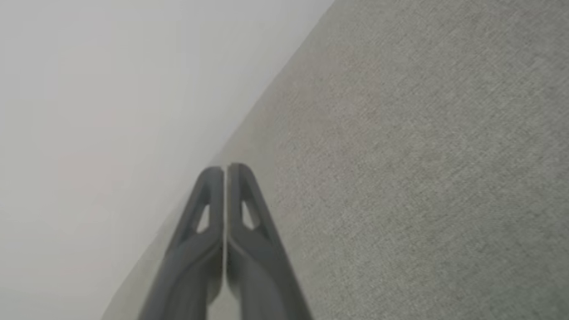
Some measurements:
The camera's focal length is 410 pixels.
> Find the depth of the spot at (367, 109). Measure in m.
approx. 0.280 metres
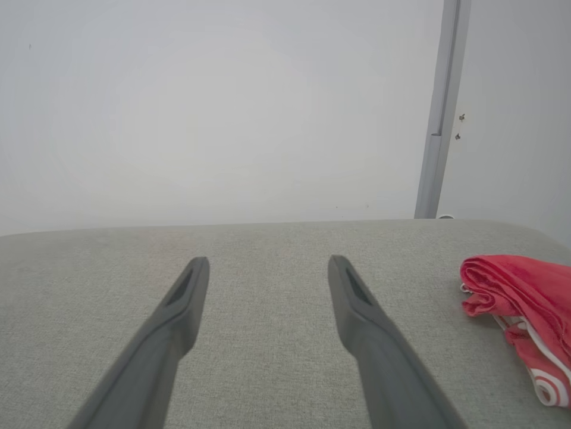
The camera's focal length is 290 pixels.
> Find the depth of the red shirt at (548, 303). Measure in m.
approx. 0.241 metres
